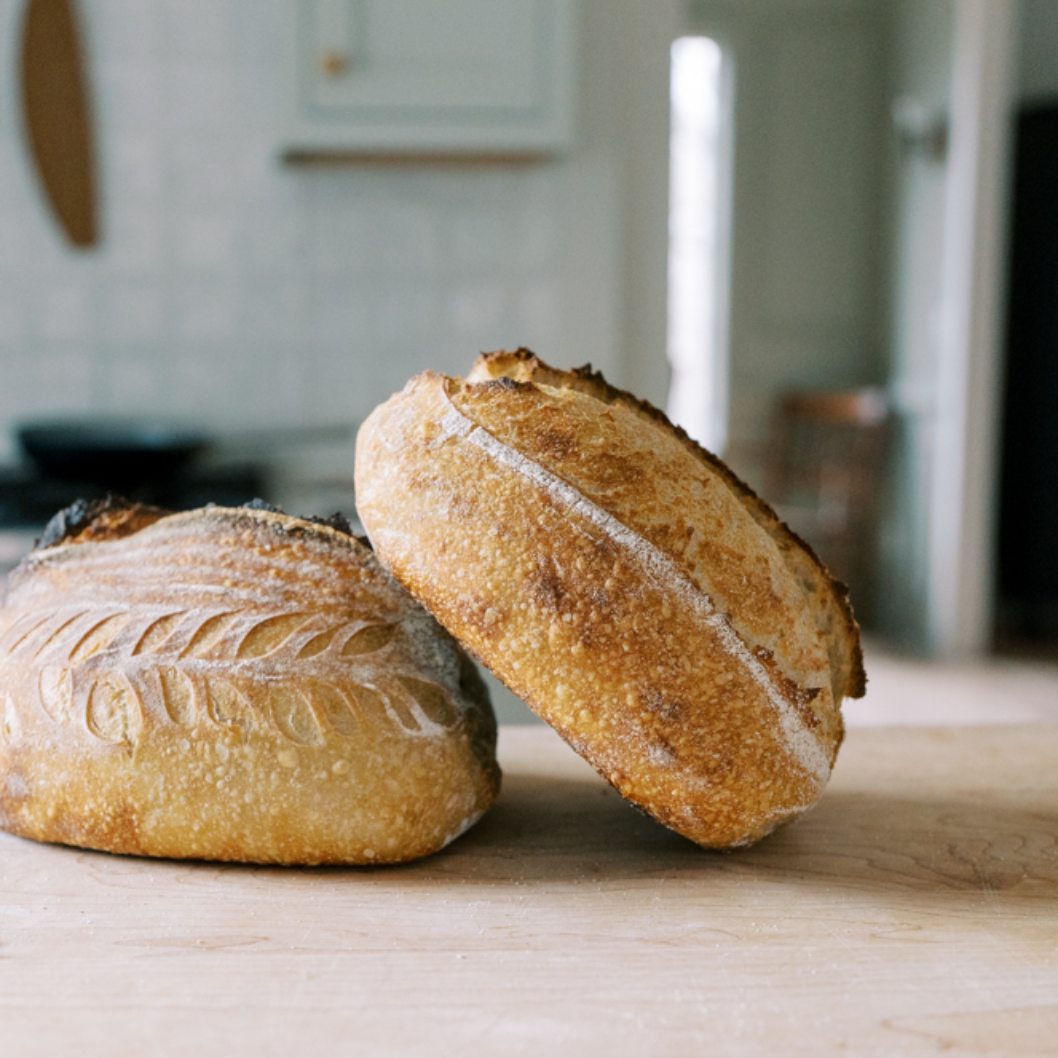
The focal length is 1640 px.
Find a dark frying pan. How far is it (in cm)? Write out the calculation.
Pixel: (110, 452)
Edge pixels: (21, 447), (195, 455)
Apparent span = sqrt((195 - 21)**2 + (455 - 447)**2) = 174 px
Real span ~ 25.0 cm
Depth = focal length * real span / apparent span = 1640 * 25.0 / 174 = 235.6 cm
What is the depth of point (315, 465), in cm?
276.7
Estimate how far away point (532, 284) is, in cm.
278.0
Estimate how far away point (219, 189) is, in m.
2.75
